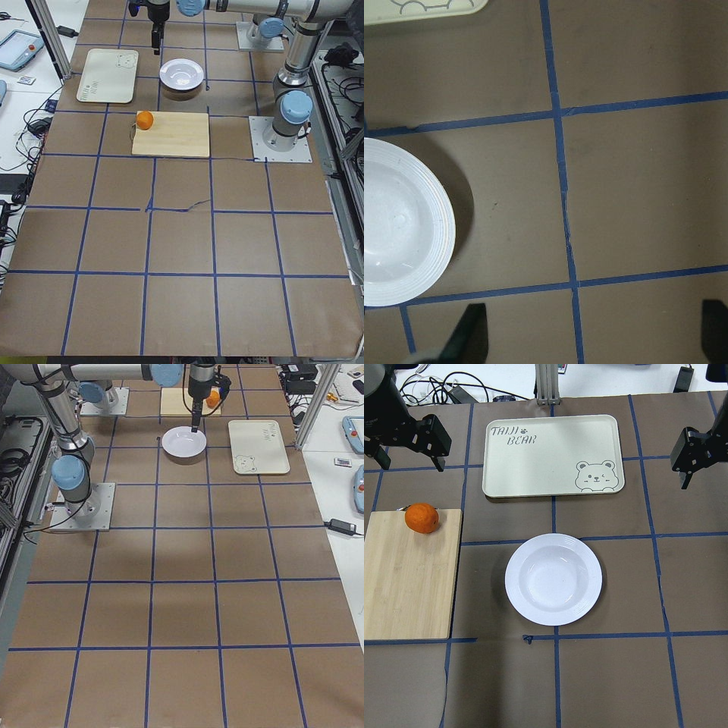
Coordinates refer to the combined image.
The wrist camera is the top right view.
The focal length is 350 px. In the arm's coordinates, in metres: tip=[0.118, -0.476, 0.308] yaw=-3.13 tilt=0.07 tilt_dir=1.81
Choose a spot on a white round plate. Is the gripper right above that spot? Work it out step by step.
White round plate: pixel (375, 220)
Going straight down, the gripper lands at: (571, 189)
Gap right in the picture ≈ -0.259 m
Gap up in the picture ≈ -0.036 m
Picture right, in the arm's axes = (cos(yaw), sin(yaw)) = (cos(-3.13), sin(-3.13)) = (-1.000, -0.012)
Picture up, in the arm's axes = (-sin(yaw), cos(yaw)) = (0.012, -1.000)
Move = gap right × picture right + gap up × picture up = -0.259 × (-1.000, -0.012) + (-0.036) × (0.012, -1.000) = (0.259, 0.039) m
Target = tip + move = (0.118, -0.476) + (0.259, 0.039) = (0.377, -0.437) m
Distance to move = √(0.259² + 0.039²) = 0.262 m
Lined up (within 0.02 m)? 0.262 ≥ 0.02, so no
